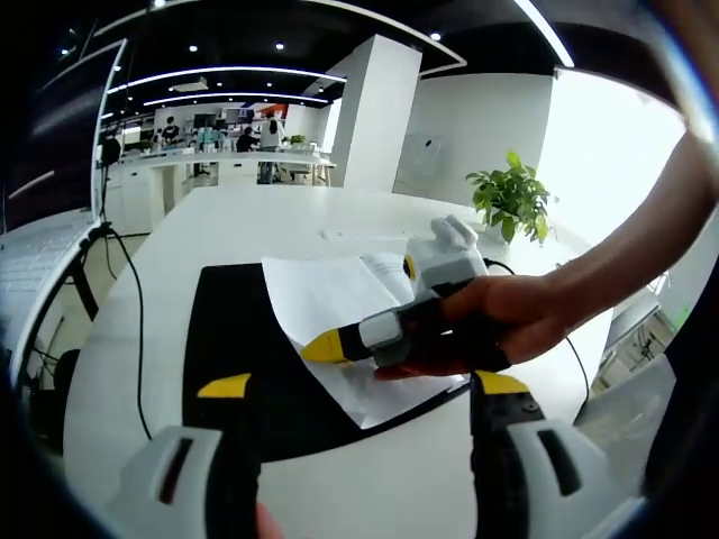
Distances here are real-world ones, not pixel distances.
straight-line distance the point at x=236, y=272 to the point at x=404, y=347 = 0.30 m
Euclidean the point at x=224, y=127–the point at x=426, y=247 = 5.42 m
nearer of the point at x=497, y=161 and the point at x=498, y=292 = The point at x=498, y=292
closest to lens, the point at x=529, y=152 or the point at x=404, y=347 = The point at x=404, y=347
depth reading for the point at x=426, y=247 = 0.22 m
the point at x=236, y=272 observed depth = 0.35 m
